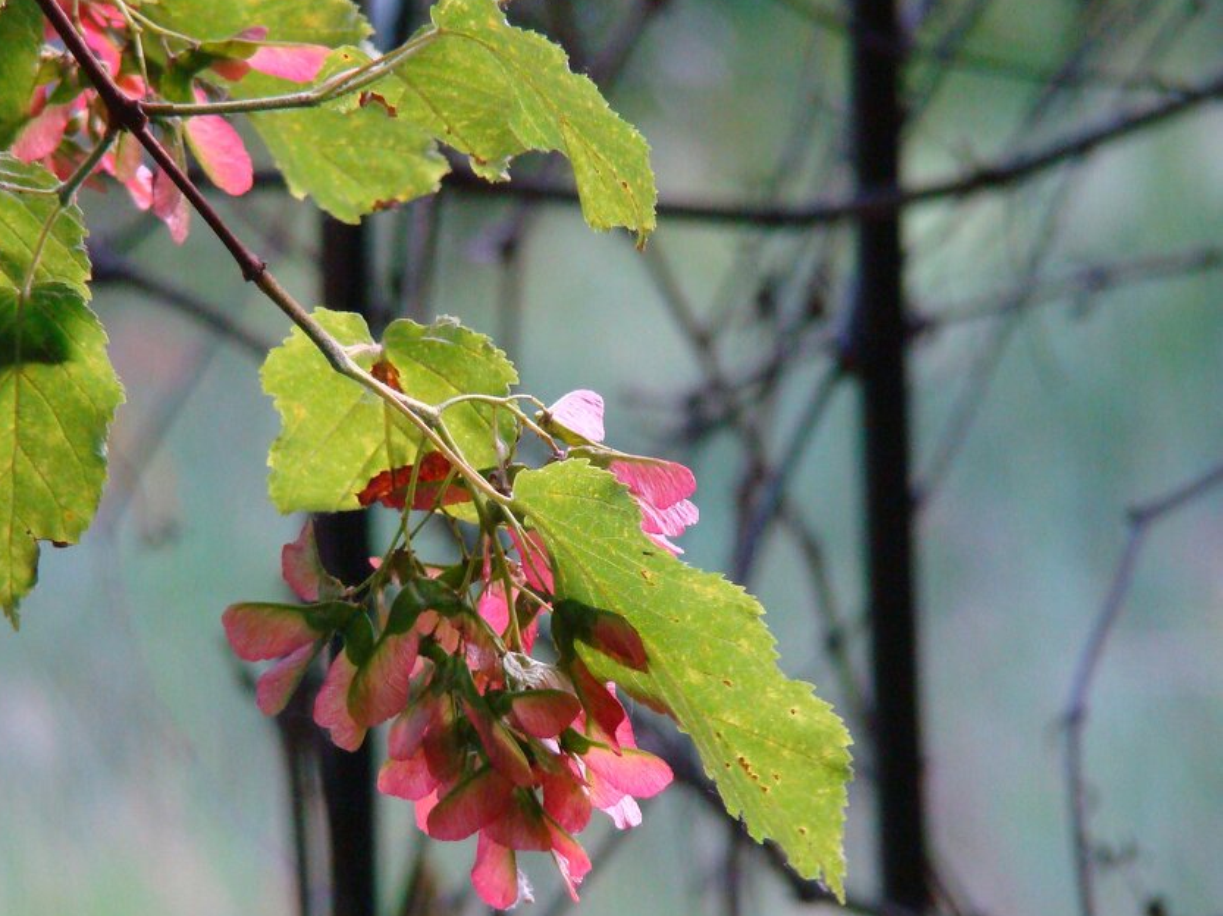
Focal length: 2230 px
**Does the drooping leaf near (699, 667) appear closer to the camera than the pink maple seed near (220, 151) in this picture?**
yes

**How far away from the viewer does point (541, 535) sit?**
33.8 cm

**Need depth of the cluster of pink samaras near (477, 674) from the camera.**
32.8 cm

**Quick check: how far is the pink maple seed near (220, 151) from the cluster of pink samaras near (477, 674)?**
11.6 cm

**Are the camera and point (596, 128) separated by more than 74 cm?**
no

